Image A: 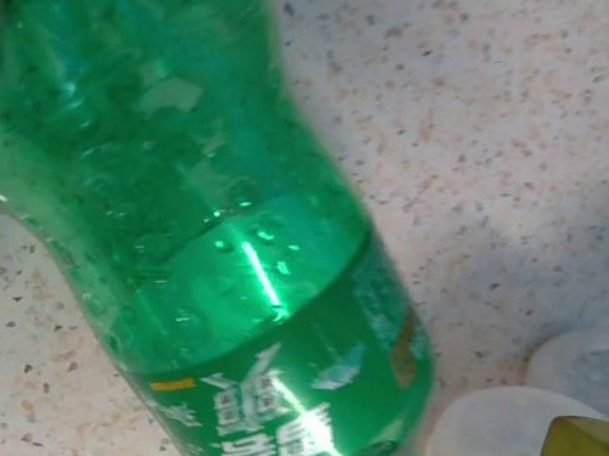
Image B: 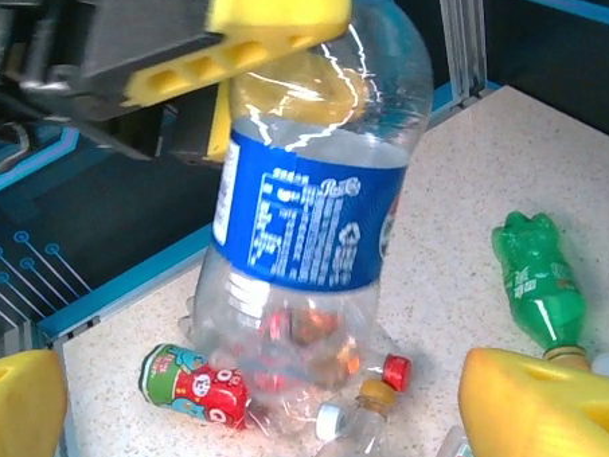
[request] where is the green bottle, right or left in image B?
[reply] right
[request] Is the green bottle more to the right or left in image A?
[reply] left
